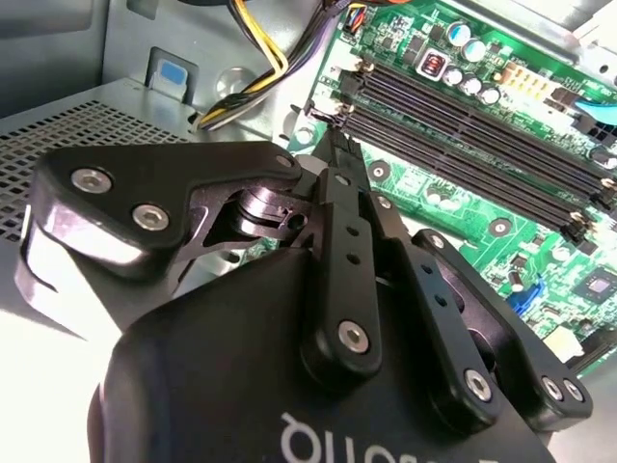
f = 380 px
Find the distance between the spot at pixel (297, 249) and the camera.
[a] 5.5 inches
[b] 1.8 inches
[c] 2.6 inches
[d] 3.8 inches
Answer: [d]
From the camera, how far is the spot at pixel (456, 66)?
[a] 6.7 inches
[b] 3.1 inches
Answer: [a]
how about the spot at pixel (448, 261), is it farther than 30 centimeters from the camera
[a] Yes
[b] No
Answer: [b]
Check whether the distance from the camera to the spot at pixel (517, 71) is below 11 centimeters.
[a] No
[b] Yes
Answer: [a]
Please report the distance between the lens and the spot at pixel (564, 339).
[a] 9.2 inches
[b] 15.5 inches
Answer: [a]
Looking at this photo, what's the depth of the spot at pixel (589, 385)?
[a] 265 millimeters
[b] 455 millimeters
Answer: [a]
